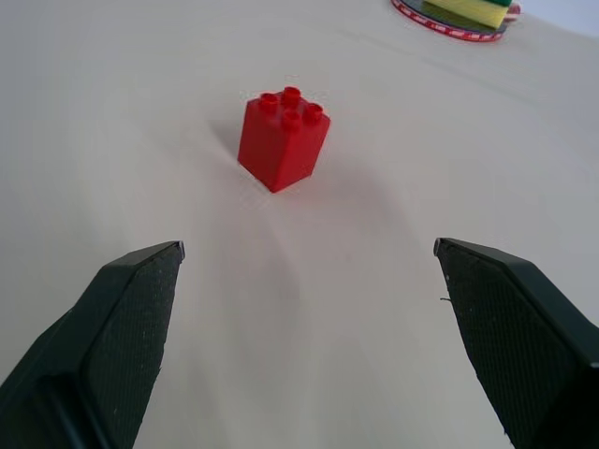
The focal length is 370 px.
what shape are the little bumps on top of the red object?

short round cylinders

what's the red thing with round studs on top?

it's a red toy building block.

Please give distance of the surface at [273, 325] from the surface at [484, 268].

around 89 mm

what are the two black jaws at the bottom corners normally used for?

they're used for gripping and picking things up.

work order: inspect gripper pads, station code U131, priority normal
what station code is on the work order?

it's U131

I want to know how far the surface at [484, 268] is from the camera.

around 79 mm

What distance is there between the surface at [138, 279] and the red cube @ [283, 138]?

around 117 mm

